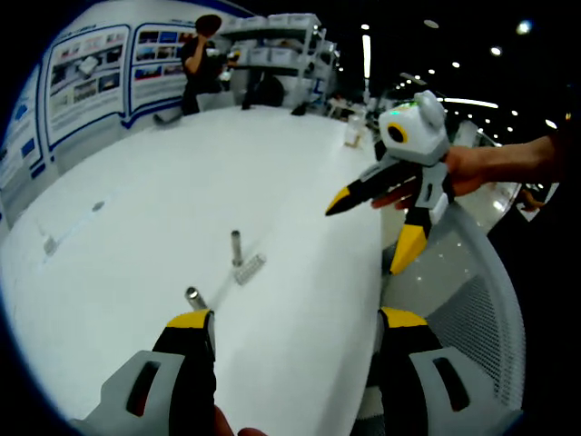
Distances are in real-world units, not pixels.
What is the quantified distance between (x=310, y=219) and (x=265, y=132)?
597mm

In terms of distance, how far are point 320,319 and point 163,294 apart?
0.20 meters

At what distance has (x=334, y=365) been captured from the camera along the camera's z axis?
0.558 feet

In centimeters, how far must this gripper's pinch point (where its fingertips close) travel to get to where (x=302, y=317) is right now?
11.4

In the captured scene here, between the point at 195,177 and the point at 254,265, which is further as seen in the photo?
the point at 195,177

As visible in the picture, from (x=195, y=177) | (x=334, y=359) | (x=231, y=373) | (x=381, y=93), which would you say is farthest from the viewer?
(x=381, y=93)

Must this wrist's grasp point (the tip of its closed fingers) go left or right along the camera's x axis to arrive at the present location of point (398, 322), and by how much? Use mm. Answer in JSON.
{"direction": "right", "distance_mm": 53}

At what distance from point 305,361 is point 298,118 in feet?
4.35

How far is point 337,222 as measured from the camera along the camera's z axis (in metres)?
0.37

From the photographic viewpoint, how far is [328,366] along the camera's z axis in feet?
0.55

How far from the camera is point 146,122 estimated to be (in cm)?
152.2

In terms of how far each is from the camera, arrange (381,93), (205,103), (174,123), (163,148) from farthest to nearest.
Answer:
(381,93)
(205,103)
(174,123)
(163,148)

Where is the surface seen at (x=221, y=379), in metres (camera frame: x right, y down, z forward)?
(-0.075, 0.162, 0.139)

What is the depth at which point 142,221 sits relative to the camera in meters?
0.28

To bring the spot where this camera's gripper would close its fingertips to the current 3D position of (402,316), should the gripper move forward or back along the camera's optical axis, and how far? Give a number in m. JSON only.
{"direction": "back", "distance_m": 0.028}

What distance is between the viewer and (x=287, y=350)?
0.18 metres

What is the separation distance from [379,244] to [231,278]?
0.864 feet

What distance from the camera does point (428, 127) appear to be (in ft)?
0.49

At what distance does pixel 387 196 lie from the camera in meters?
0.25

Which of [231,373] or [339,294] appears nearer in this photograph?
[231,373]

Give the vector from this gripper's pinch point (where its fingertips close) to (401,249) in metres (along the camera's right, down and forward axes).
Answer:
(0.088, -0.036, 0.028)

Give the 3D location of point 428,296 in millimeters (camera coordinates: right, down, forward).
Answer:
(193, 106, 210)

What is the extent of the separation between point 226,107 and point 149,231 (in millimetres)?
1469

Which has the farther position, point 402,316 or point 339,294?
point 339,294

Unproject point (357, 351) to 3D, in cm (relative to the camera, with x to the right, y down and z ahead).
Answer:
(7.7, 15.4, 18.5)

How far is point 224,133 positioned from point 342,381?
0.86 m

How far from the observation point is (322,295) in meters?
0.24
